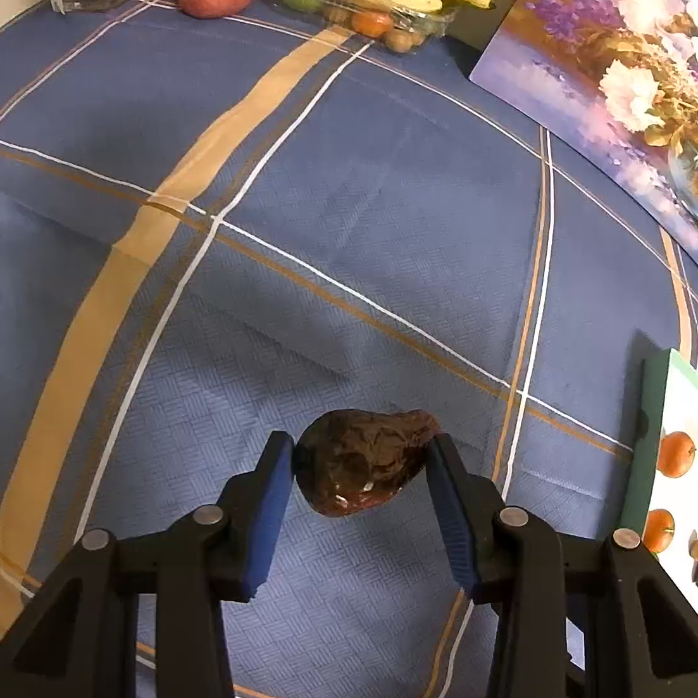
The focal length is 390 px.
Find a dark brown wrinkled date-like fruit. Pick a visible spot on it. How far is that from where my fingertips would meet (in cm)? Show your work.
Where the fingertips would meet: pixel (354, 439), depth ~ 13.1 cm
Dark brown wrinkled date-like fruit: pixel (354, 461), depth ~ 10.1 cm
Forward = object depth - fingertip depth = 10.1 - 13.1 = -3.0 cm
Right of the fingertips ~ 0.0 cm
Down from the fingertips ~ -0.2 cm
Straight-line distance = sqrt(forward**2 + right**2 + down**2) = sqrt((-3.0)**2 + 0.0**2 + (-0.2)**2) = 3.0 cm
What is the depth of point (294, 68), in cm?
24.7
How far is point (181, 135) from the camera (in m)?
0.201
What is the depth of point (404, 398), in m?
0.192
